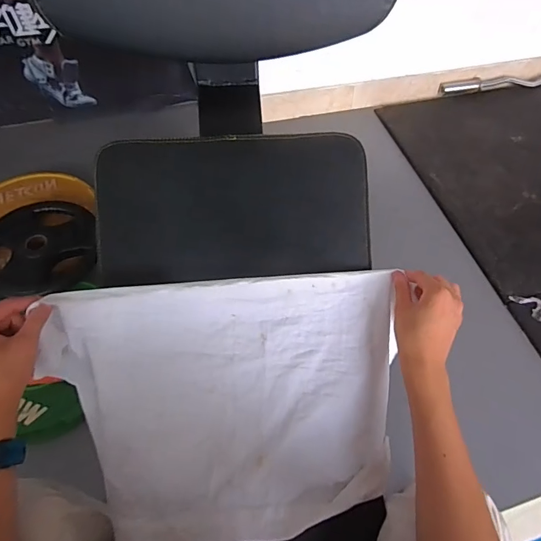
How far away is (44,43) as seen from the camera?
1.47m

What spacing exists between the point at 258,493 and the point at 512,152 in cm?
165.2

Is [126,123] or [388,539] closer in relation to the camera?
[388,539]

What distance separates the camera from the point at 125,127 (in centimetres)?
178.0

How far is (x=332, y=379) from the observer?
0.53m

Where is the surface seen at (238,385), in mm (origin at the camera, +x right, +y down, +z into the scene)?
(-40, 146, 524)

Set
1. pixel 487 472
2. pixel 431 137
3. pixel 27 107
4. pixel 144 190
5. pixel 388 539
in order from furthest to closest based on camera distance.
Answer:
pixel 27 107
pixel 431 137
pixel 487 472
pixel 144 190
pixel 388 539

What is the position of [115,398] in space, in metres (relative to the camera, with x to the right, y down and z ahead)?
(-0.192, 0.159, 0.522)

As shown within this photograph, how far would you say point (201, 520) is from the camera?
1.654ft

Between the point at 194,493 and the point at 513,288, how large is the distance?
112.4cm

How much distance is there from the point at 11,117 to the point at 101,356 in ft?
5.88

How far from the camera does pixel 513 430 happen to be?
1.15m

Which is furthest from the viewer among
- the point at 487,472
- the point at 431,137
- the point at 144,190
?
the point at 431,137

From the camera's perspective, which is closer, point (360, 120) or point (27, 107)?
point (360, 120)

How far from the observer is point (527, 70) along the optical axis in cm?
178.4

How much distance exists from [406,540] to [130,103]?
1747 mm

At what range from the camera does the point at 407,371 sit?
0.47m

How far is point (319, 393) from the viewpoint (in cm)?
52.3

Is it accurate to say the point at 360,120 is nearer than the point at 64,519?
No

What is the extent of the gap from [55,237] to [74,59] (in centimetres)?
75.5

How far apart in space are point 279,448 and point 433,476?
0.603 feet

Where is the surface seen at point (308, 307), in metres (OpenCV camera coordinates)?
(0.051, 0.049, 0.538)

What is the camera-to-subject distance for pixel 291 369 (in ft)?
1.73
